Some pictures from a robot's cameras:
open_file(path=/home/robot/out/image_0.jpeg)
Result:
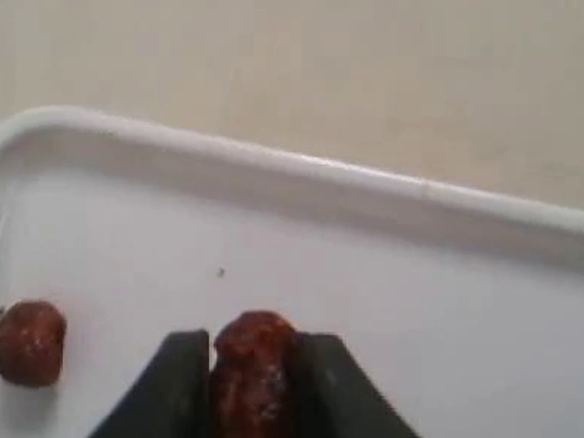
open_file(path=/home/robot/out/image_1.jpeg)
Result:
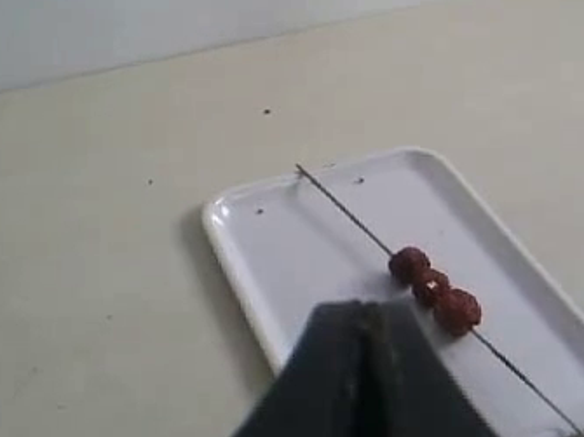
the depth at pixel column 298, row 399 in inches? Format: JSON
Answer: {"value_in": 3.6}
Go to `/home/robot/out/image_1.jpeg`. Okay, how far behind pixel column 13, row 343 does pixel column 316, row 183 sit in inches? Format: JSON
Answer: {"value_in": 4.2}
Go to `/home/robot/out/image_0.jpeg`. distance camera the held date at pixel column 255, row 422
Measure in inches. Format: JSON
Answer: {"value_in": 4.3}
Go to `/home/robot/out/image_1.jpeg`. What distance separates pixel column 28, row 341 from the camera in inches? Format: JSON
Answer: {"value_in": 20.7}
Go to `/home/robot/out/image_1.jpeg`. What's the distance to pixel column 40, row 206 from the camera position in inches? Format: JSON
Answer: {"value_in": 24.2}
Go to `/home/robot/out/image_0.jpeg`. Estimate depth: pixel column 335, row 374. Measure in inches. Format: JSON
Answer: {"value_in": 4.0}
